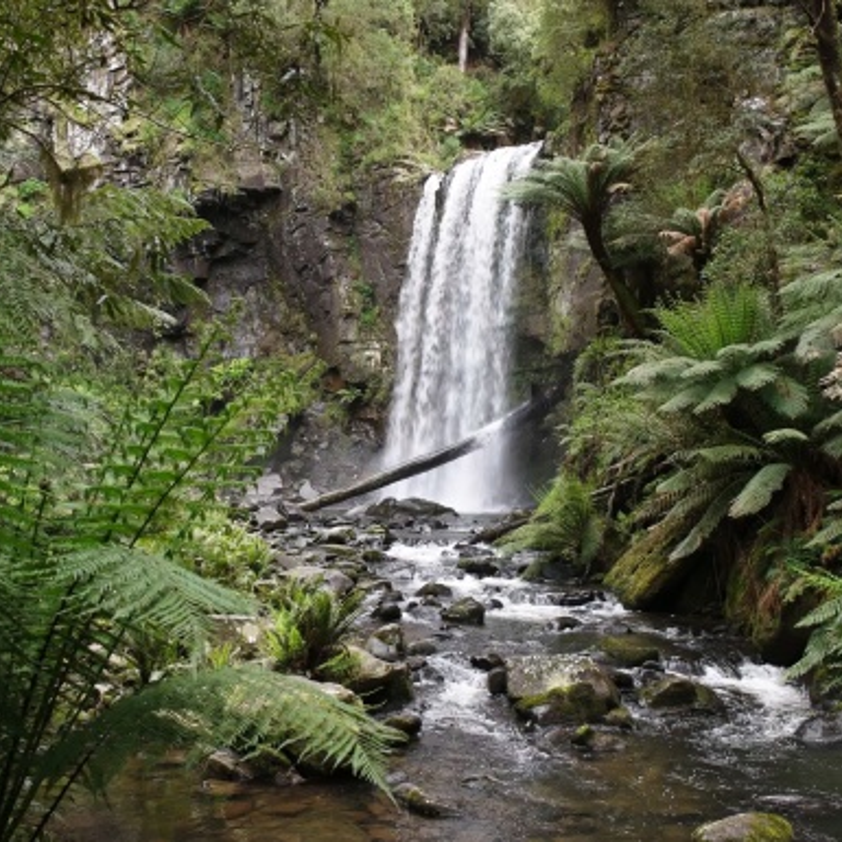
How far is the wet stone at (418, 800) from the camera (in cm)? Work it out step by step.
Endpoints: (395, 784), (445, 817)
Actual size: about 24.1 cm
Apparent size = sqrt((445 - 395)^2 + (817 - 784)^2) = 60 px
Focal length: about 1000 px
Distance from the camera = focal length * actual size / apparent size = 1000 * 24.1 / 60 = 401.7 cm
